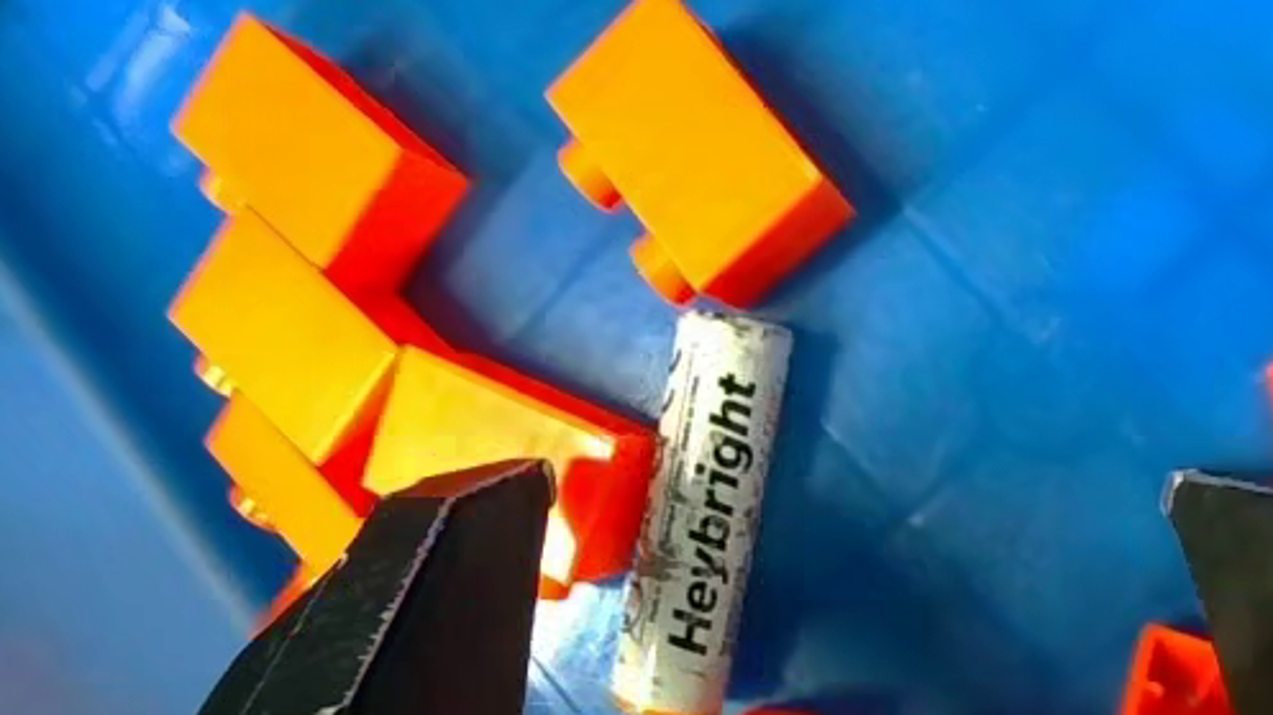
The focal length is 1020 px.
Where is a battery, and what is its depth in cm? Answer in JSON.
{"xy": [697, 513], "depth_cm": 11.3}
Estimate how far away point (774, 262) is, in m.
0.113
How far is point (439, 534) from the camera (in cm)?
7.5
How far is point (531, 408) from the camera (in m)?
0.112
